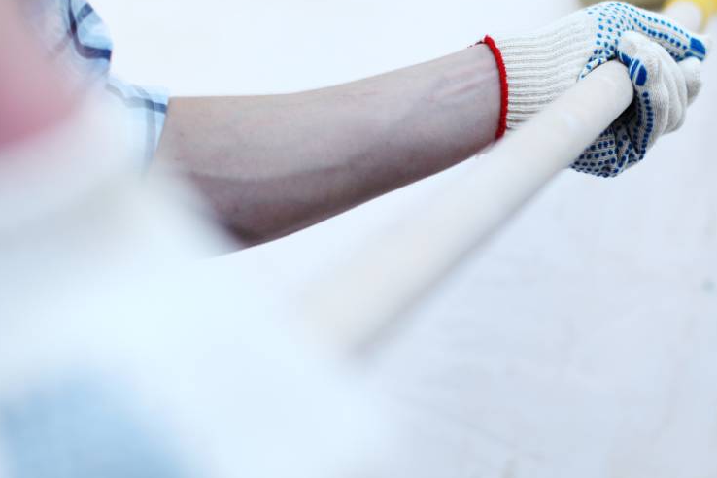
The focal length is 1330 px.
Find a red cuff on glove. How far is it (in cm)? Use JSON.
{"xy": [502, 85], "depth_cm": 103.0}
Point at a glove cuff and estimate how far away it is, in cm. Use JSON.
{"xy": [541, 67], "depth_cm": 102.9}
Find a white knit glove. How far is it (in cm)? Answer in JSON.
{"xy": [594, 48], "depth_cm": 100.4}
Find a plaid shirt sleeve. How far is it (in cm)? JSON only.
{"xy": [93, 65], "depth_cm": 95.1}
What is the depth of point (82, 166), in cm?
52.6
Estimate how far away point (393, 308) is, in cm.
63.8
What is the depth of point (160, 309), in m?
0.545
